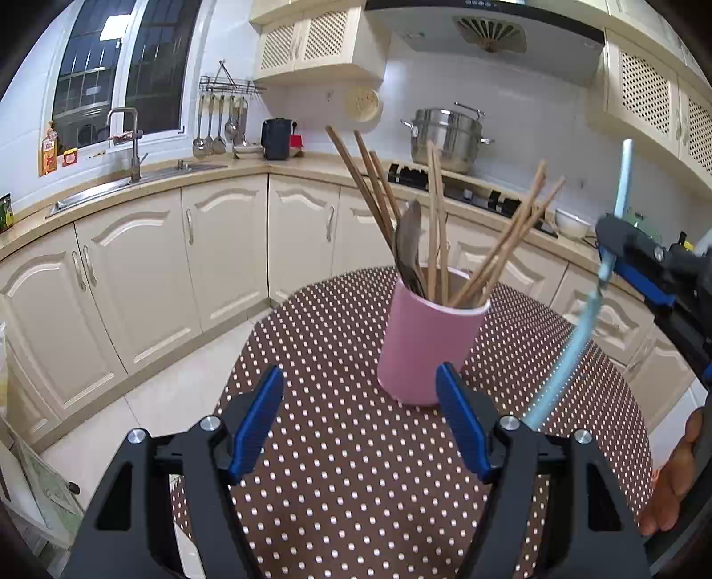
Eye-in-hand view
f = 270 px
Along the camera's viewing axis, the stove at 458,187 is 869 mm out.
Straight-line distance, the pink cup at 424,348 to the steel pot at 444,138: 926 mm.
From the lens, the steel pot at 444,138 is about 843 mm away.
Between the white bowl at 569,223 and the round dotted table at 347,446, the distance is 1000 mm.
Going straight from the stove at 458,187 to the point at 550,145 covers 574 mm.
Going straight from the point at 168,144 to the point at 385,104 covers 1211 mm.
